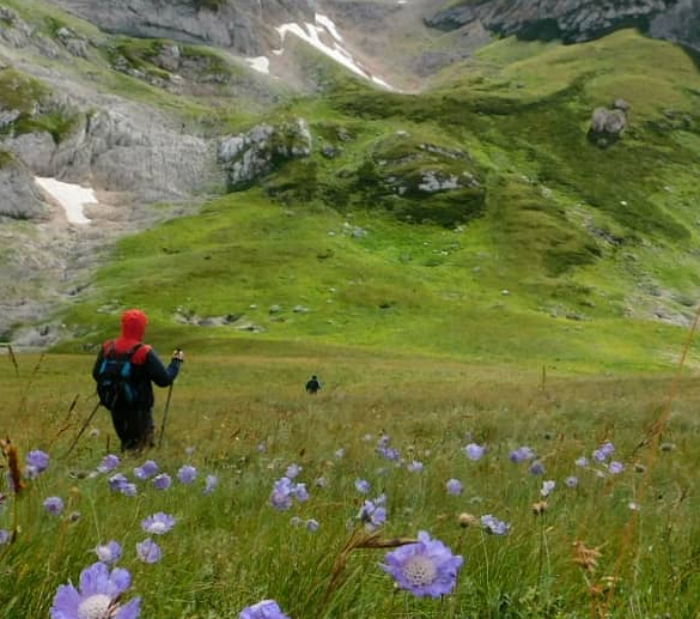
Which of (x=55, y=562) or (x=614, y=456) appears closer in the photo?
(x=55, y=562)

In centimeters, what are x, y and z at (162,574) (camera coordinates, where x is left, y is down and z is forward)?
(88, 124, 347)

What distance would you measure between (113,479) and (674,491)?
514 cm

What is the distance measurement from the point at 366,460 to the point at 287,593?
4.96 metres

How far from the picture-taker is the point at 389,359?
204 ft

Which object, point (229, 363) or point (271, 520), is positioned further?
point (229, 363)

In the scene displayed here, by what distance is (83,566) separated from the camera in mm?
3203

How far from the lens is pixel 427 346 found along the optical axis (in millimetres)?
76278

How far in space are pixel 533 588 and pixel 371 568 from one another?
855mm

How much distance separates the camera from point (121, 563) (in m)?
3.65

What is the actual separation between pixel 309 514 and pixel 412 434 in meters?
8.25

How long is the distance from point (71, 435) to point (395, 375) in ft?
115

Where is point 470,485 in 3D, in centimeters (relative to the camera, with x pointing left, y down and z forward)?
(-98, 147, 651)

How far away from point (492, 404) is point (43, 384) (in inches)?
1010

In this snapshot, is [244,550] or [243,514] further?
[243,514]

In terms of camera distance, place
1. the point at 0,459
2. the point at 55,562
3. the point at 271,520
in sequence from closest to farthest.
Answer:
the point at 55,562 → the point at 271,520 → the point at 0,459

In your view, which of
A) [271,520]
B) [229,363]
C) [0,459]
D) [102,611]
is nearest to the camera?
[102,611]

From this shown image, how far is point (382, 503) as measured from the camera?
4.14 metres

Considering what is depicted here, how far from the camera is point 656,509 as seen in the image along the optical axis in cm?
565

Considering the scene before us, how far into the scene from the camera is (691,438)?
11.4m

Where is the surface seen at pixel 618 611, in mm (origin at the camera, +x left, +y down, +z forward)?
(-1268, 1454, 3817)

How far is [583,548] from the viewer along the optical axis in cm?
203

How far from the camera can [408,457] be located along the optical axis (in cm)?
872
